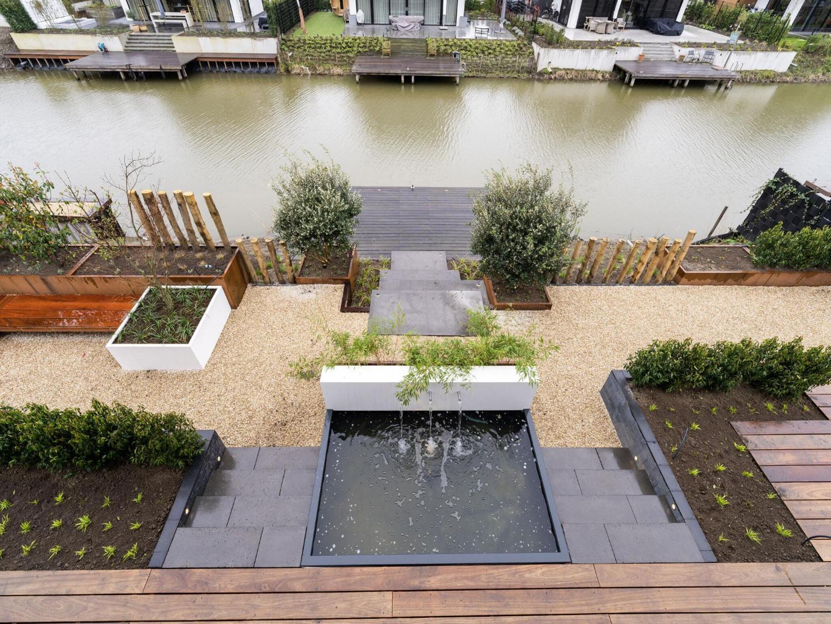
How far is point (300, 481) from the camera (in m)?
4.328
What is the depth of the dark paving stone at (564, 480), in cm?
439.8
